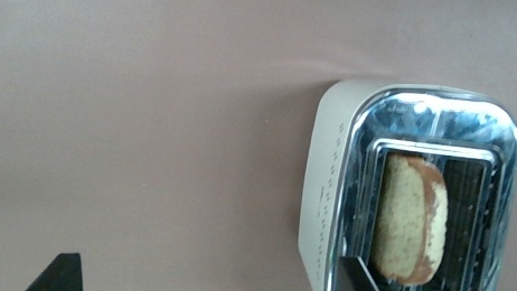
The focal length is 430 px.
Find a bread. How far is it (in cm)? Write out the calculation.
Pixel: (410, 230)
Edge pixels: (402, 283), (422, 159)
Size in pixels = √((422 − 402)² + (283 − 159)²) = 126 px
Real size ≈ 10.3 cm
Depth = focal length × real size / size in pixels = 430 × 10.3 / 126 = 35.2 cm
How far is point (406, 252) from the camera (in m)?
0.35
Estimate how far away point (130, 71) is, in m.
0.53
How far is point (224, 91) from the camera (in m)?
0.54
